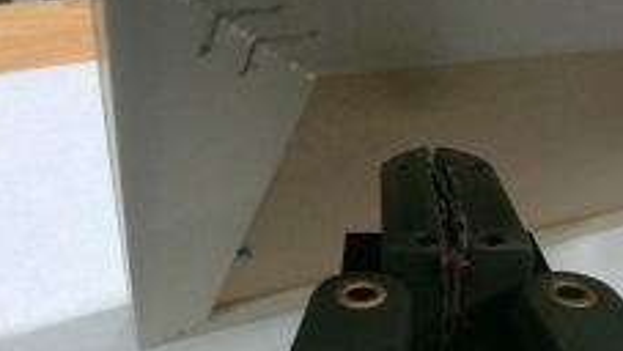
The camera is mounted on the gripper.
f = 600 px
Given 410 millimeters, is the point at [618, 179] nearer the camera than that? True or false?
True.

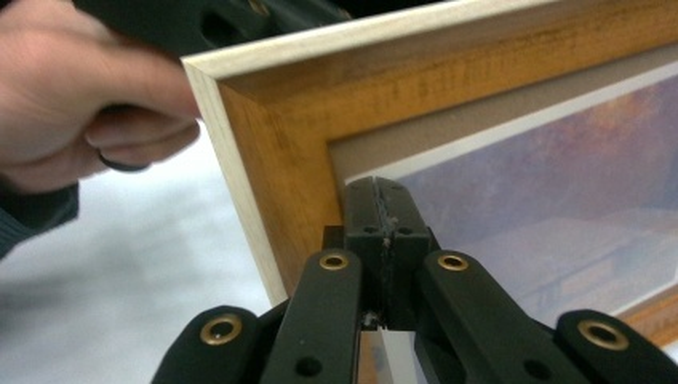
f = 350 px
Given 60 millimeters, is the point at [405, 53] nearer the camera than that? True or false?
False.

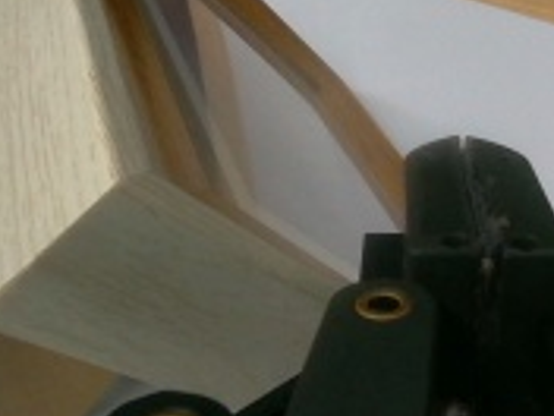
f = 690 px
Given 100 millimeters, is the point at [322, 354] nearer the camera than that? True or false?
True.

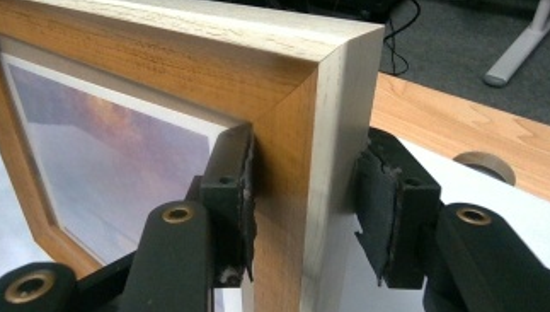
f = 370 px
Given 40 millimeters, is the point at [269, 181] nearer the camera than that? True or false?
False.

